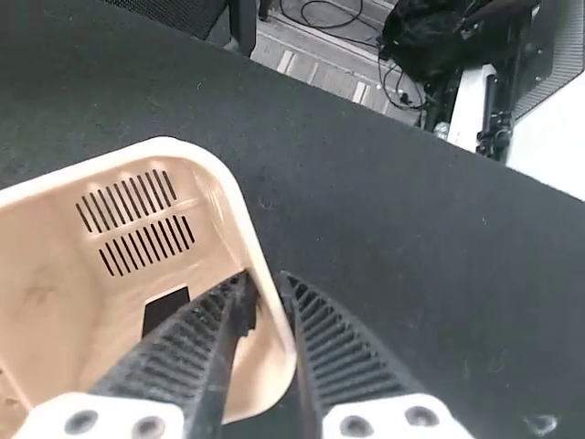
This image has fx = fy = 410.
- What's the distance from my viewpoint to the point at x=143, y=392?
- Around 8.0 cm
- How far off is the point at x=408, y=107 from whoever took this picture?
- Around 98.1 cm
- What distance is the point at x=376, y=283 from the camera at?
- Around 28.8 cm
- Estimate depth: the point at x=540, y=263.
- Around 30.6 cm
